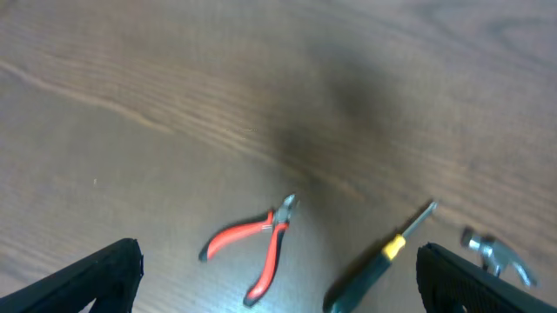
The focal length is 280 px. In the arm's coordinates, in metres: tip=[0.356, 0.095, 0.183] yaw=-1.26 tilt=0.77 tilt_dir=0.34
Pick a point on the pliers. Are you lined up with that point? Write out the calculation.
Pliers: pixel (273, 221)
Going straight down, the gripper lands at: (284, 251)
Error right in the picture ≈ -0.011 m
Error up in the picture ≈ 0.029 m
Picture right, in the arm's axes = (cos(yaw), sin(yaw)) = (cos(-1.26), sin(-1.26)) = (0.306, -0.952)
Picture up, in the arm's axes = (-sin(yaw), cos(yaw)) = (0.952, 0.306)
Move = error right * picture right + error up * picture up = -0.011 * (0.306, -0.952) + 0.029 * (0.952, 0.306) = (0.024, 0.019) m
Target = tip + move = (0.356, 0.095) + (0.024, 0.019) = (0.380, 0.114) m
Length of the move = sqrt(0.024^2 + 0.019^2) = 0.031 m
Lined up (within 0.02 m)? 0.031 >= 0.02, so no
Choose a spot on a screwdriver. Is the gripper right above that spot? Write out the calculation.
Screwdriver: pixel (352, 289)
Going straight down, the gripper lands at: (284, 251)
Error right in the picture ≈ 0.062 m
Error up in the picture ≈ -0.033 m
Picture right, in the arm's axes = (cos(yaw), sin(yaw)) = (cos(-1.26), sin(-1.26)) = (0.306, -0.952)
Picture up, in the arm's axes = (-sin(yaw), cos(yaw)) = (0.952, 0.306)
Move = error right * picture right + error up * picture up = 0.062 * (0.306, -0.952) + (-0.033) * (0.952, 0.306) = (-0.012, -0.069) m
Target = tip + move = (0.356, 0.095) + (-0.012, -0.069) = (0.344, 0.026) m
Length of the move = sqrt((-0.012)^2 + (-0.069)^2) = 0.070 m
Lined up (within 0.02 m)? 0.070 >= 0.02, so no
